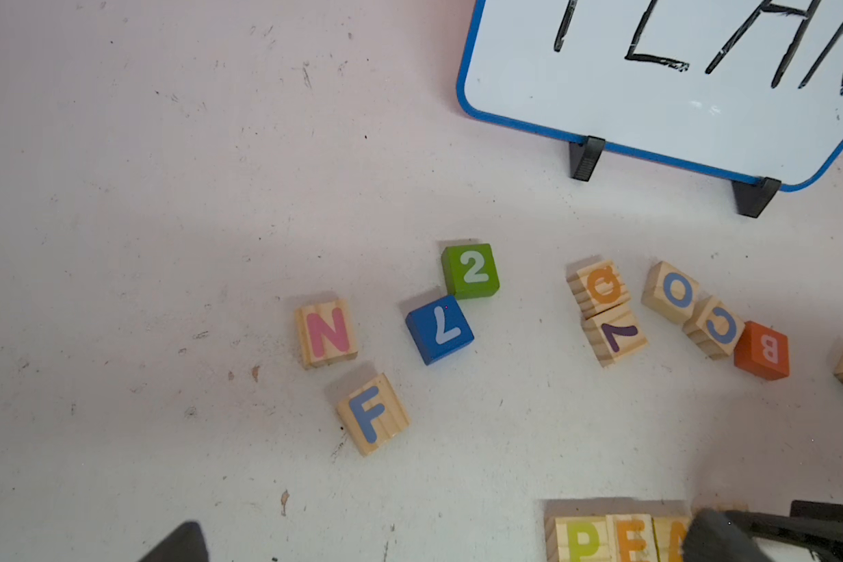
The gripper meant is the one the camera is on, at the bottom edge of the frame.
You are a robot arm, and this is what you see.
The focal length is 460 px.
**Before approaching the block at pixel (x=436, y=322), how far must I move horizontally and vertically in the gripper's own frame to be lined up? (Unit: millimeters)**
6 to the right; 48 down

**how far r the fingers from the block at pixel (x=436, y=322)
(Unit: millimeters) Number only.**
172

